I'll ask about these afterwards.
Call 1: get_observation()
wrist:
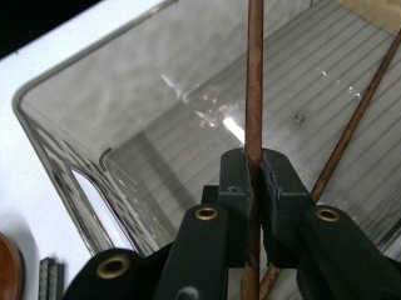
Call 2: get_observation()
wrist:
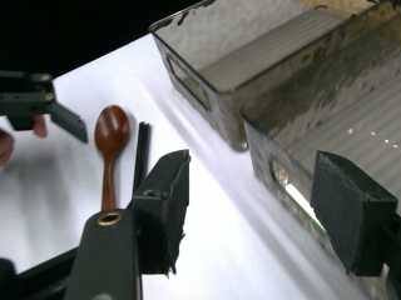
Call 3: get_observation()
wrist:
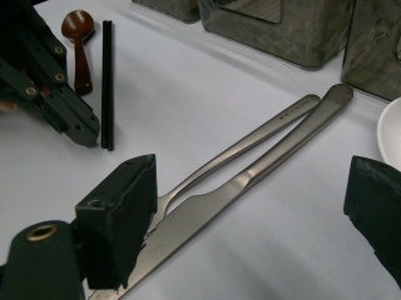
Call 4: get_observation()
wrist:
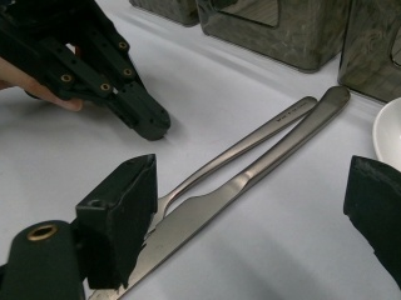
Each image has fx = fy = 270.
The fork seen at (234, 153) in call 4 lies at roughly 17.9 cm from the camera.
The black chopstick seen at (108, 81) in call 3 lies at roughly 27.0 cm from the camera.
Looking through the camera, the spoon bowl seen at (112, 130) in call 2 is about 30.3 cm away.
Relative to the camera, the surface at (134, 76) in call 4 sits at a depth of 19.8 cm.
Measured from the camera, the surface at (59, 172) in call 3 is 20.5 cm away.
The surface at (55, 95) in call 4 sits 18.3 cm from the camera.
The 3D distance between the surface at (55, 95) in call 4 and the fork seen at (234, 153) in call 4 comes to 12.1 cm.
